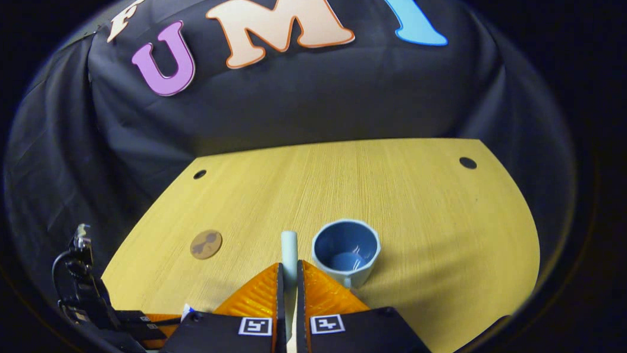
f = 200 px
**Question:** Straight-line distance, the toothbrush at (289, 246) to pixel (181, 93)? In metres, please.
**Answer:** 0.641

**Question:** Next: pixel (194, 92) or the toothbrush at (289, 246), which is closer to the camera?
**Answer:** toothbrush at (289, 246)

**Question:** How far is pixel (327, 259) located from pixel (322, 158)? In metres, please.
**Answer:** 0.357

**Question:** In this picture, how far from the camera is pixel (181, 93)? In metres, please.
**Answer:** 0.455

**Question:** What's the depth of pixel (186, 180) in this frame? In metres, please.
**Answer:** 0.594

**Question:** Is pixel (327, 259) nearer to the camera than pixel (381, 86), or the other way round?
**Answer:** pixel (327, 259)

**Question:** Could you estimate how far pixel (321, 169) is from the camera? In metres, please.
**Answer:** 0.489

